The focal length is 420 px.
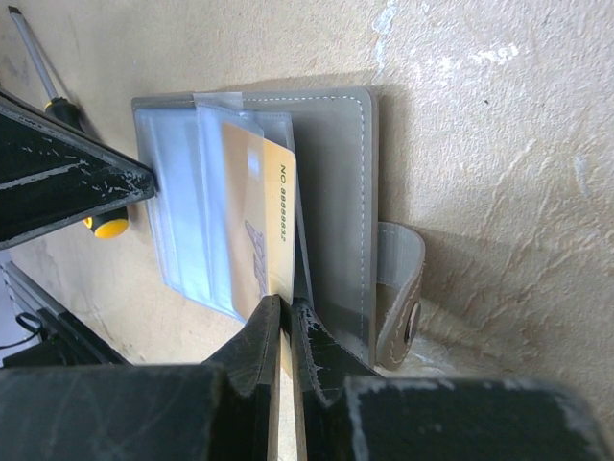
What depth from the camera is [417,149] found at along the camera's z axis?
4.79 inches

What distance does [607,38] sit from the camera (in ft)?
0.28

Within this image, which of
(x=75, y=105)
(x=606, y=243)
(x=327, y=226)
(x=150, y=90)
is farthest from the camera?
(x=75, y=105)

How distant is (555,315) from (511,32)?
7.1cm

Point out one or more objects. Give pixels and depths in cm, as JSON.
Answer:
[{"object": "gold credit card", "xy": [260, 215], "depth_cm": 14.5}]

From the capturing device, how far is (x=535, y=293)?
111 millimetres

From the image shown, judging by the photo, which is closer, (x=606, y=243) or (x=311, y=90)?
(x=606, y=243)

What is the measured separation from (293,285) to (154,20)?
144 mm

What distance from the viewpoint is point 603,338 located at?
0.337 feet

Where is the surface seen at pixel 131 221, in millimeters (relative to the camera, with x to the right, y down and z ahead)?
(-117, -6, 274)

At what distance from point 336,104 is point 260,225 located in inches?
1.89

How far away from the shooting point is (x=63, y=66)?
27.7 cm

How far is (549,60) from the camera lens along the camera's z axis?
3.71 inches

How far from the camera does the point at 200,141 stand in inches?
6.84

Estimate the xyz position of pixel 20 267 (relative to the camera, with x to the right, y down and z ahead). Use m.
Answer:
(-0.427, 0.055, 0.600)

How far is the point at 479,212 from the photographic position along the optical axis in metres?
0.12

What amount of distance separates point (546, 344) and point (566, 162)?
0.159 feet

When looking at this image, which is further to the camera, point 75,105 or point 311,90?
point 75,105
